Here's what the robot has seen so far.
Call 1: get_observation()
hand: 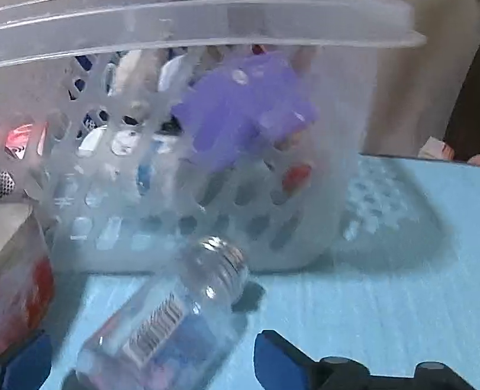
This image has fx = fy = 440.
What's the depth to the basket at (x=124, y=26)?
13.5 centimeters

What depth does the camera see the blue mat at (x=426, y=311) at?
19.6 centimeters

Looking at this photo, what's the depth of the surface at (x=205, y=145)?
17.5 centimeters

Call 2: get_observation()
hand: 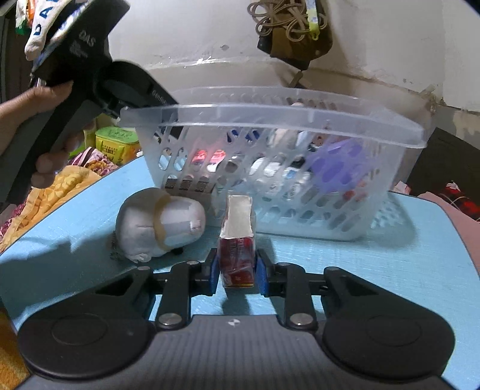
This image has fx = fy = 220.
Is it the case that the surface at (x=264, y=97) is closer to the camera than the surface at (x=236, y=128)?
nope

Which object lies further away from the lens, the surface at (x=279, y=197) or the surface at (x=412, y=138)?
the surface at (x=279, y=197)

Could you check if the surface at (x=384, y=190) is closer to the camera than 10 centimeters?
nope

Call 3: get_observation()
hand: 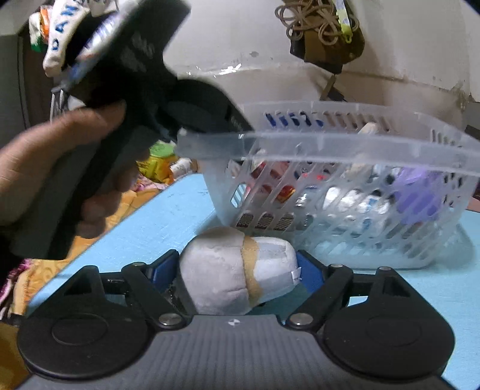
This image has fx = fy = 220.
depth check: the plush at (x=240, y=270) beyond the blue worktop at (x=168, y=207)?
nope

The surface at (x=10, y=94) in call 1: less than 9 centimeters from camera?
nope

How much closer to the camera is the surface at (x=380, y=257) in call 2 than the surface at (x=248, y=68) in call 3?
69.4 centimeters

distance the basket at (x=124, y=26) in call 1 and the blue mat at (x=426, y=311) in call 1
17.8 centimeters

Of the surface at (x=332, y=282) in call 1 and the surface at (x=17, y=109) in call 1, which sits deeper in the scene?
the surface at (x=332, y=282) in call 1

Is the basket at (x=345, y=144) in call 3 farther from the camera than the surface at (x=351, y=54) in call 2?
nope

